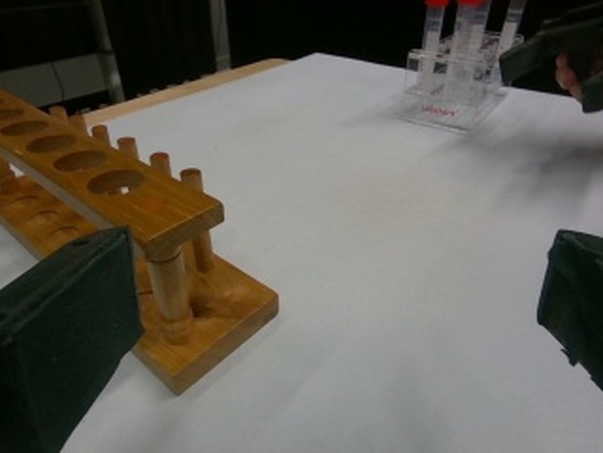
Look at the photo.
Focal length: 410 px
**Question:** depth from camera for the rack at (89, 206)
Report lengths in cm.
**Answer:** 15.4

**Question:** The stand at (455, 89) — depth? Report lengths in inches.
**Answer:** 17.1

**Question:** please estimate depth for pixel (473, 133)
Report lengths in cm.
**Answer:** 43.4

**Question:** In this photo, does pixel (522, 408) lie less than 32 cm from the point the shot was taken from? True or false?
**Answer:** True

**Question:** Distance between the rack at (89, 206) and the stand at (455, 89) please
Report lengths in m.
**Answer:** 0.397

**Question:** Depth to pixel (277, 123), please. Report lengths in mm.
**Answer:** 452

